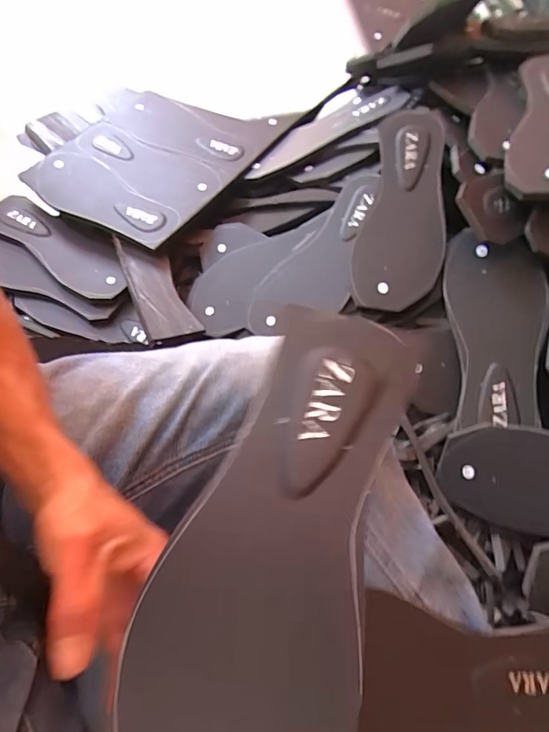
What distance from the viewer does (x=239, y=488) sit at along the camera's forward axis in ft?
0.793

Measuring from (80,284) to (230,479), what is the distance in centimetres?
44.2

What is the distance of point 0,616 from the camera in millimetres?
343

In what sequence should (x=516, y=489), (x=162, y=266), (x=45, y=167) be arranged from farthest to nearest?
(x=45, y=167)
(x=162, y=266)
(x=516, y=489)

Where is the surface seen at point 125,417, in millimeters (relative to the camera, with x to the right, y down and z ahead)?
(-120, 41, 353)

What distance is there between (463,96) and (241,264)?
13.90 inches

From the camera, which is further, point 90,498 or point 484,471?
point 484,471

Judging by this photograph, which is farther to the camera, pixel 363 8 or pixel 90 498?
pixel 363 8

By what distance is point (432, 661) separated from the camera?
0.334 metres

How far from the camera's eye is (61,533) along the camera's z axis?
224 millimetres

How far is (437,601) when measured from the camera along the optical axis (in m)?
0.367

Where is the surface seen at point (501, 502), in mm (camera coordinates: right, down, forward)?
(225, 135, 446)

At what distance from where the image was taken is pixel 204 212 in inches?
23.77

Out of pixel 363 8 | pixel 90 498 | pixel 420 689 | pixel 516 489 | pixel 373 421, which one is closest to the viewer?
pixel 373 421

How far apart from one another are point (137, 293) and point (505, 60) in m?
0.550

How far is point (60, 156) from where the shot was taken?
0.663 metres

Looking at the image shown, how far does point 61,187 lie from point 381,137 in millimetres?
447

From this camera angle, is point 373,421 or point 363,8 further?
point 363,8

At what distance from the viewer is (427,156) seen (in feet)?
1.702

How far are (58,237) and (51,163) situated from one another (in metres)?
0.119

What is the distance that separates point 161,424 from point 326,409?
171 mm

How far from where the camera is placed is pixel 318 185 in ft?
1.920

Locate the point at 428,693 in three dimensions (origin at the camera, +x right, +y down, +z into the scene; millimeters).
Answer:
(112, 240, 327)
